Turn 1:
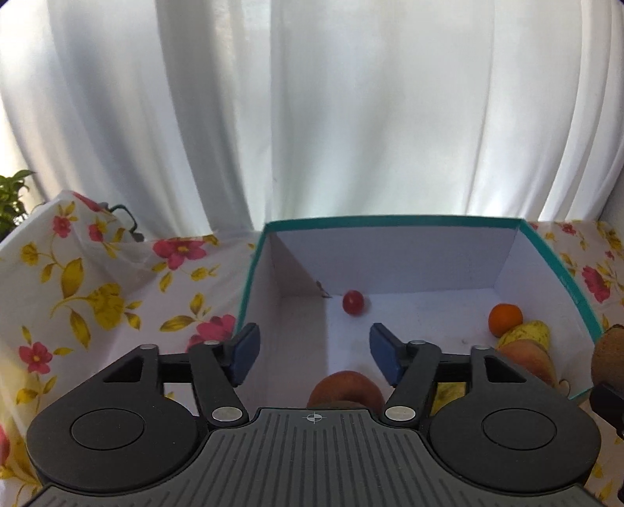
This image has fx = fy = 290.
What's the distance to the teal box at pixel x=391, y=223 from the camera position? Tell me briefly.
It's about 280 mm away.
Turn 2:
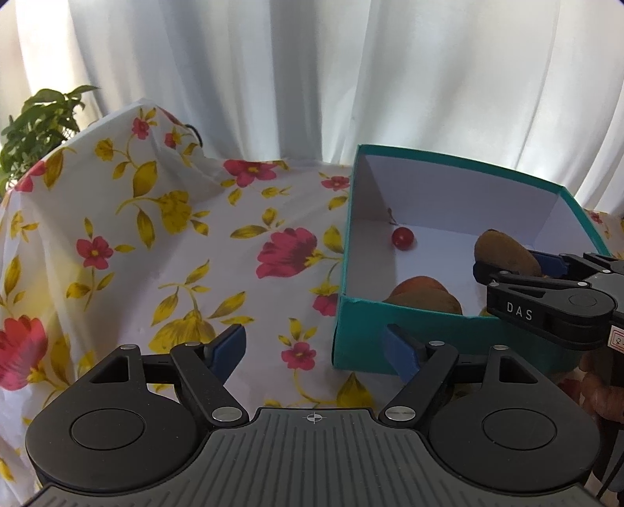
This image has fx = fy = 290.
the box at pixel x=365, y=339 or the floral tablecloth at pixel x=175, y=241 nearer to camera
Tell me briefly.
The box is closest.
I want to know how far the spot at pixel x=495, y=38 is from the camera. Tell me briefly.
Maybe 269 mm.
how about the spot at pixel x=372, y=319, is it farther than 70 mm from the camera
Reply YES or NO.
YES
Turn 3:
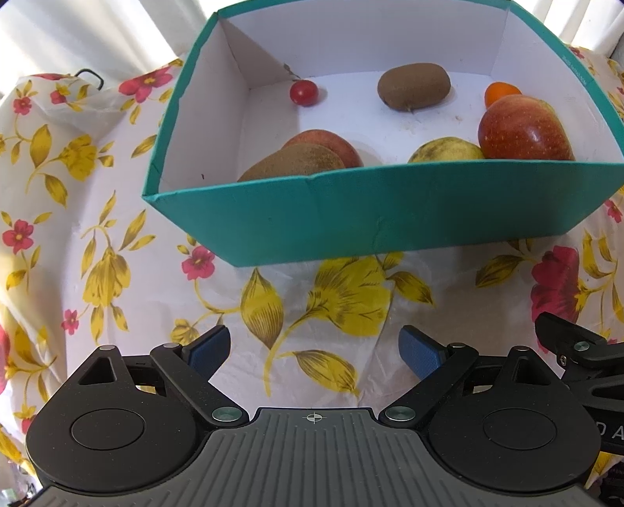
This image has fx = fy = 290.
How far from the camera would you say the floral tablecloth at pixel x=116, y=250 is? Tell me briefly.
It's roughly 244 mm from the lens.
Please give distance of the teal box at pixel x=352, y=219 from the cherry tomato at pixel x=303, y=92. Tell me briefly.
approx 168 mm
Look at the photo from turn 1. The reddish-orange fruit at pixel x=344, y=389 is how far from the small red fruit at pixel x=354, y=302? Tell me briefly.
Close to 133 mm.
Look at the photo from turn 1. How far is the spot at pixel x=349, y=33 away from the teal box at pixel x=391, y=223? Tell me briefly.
It's about 228 mm.
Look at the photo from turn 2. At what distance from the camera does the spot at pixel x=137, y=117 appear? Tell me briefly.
Maybe 295 mm.
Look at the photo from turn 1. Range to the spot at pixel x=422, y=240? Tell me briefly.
Approximately 290 mm.
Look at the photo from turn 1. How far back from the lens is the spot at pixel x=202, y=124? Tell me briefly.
It's 324 mm away.
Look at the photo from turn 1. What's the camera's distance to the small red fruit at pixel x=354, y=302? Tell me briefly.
About 320 mm from the camera.
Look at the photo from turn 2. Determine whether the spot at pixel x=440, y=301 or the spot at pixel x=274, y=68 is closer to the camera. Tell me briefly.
The spot at pixel x=440, y=301.
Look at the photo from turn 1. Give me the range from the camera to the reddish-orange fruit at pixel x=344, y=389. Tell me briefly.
Maybe 197 mm.
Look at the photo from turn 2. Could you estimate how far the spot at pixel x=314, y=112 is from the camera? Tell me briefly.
406 mm or so.
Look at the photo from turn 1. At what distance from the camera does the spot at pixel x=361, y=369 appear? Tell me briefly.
Somewhere near 267 mm.
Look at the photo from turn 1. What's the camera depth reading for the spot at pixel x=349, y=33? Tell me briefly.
It's about 268 mm away.
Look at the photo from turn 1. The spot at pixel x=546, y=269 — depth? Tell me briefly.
The depth is 226 mm.
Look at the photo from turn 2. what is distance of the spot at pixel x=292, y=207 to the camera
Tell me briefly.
Its depth is about 398 mm.
